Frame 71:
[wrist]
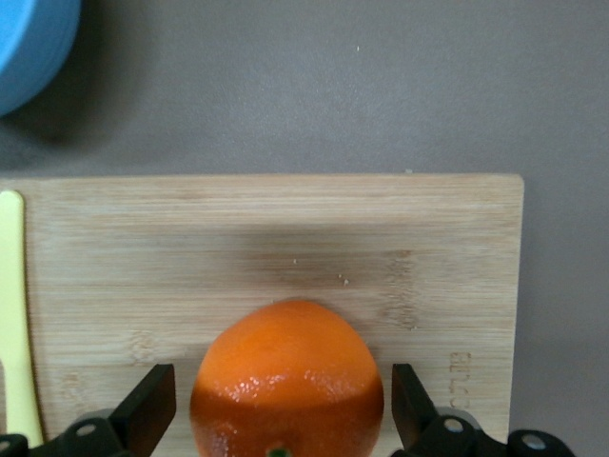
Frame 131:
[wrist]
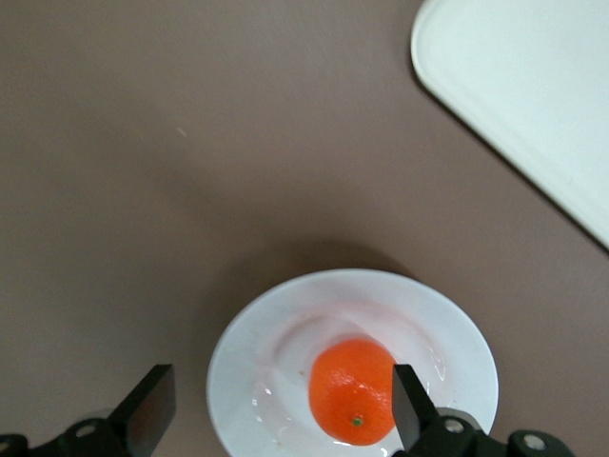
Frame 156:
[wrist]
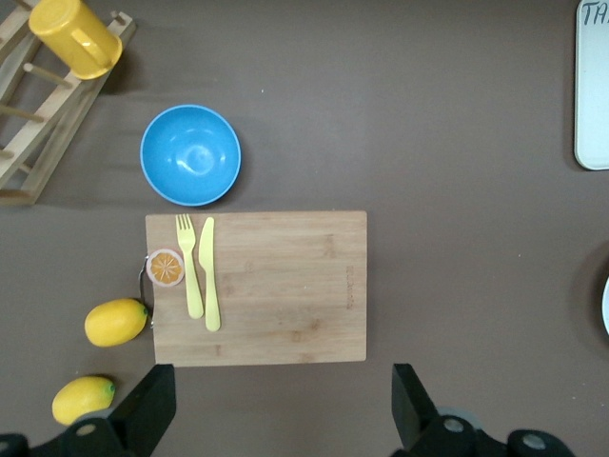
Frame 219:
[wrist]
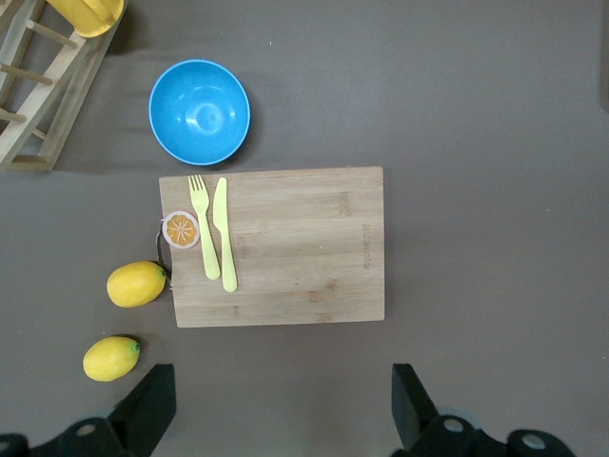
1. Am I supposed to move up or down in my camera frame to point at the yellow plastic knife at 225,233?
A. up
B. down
A
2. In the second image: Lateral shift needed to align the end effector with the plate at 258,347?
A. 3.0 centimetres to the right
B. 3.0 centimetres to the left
B
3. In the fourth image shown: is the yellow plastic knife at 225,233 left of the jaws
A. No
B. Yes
B
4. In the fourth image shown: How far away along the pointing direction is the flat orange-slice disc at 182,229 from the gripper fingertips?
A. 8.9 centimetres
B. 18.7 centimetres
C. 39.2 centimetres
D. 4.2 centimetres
C
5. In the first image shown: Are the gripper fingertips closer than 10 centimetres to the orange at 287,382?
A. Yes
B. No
A
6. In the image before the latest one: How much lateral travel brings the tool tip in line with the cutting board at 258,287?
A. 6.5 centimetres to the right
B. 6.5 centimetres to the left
B
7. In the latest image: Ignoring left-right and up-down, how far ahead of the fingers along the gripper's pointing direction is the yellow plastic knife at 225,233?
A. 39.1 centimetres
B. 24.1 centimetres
A
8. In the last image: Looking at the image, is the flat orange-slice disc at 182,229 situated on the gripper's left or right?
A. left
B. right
A
